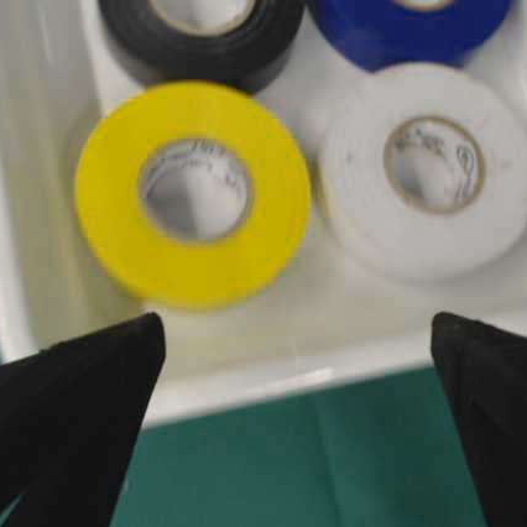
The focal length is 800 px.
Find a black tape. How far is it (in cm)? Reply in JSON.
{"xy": [246, 56], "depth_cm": 27.0}
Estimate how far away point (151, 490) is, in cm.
25.5
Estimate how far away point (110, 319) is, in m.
0.261
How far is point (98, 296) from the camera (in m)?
0.262
